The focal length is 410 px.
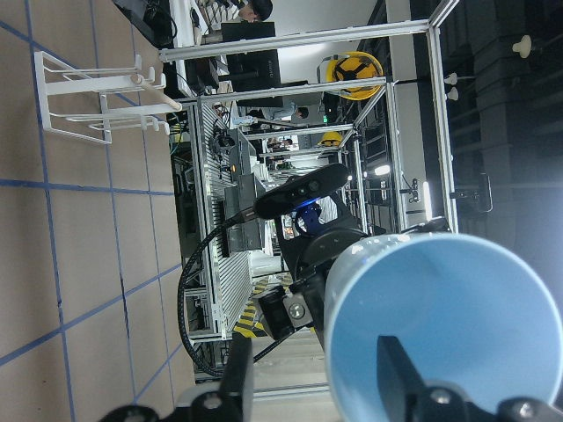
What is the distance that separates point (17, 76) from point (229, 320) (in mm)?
1664

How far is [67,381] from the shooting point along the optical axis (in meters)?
0.676

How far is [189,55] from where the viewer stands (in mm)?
1349

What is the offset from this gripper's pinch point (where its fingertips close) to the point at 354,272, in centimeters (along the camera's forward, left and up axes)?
(3.6, -2.1, 2.9)

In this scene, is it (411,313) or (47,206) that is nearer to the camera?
(411,313)

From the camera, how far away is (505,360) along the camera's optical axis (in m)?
0.193

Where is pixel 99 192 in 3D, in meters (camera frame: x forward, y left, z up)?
(0.852, 0.384, 0.041)

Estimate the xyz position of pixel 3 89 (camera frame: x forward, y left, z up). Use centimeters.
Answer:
(59.0, 40.8, 18.0)

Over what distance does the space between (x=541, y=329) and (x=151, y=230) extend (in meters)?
1.063

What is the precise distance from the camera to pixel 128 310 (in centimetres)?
93.7

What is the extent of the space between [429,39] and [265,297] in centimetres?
132.5

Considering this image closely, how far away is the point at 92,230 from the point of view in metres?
0.808

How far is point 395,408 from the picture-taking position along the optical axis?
13.0cm

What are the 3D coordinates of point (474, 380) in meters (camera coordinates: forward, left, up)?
(0.201, -0.094, -0.083)

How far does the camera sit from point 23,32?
2.121ft

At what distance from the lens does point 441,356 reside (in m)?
0.218

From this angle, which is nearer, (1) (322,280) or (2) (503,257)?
(2) (503,257)

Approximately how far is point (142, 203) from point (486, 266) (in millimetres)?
1016

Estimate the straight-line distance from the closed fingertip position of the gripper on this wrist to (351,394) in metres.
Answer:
0.046

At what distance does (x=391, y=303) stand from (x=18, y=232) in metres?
0.574

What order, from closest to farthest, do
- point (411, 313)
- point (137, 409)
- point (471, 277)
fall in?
point (137, 409) → point (471, 277) → point (411, 313)

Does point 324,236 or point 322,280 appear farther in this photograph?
point 324,236

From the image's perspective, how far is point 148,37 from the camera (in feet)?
4.125

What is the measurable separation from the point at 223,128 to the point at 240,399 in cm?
231.6

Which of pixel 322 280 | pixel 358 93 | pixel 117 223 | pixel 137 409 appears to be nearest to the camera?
pixel 137 409

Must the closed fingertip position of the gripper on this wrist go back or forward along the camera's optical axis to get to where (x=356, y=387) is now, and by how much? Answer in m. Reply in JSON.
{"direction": "forward", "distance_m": 0.032}

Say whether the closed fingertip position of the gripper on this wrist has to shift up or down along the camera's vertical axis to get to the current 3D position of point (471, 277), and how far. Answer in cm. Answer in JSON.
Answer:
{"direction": "up", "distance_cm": 2.5}
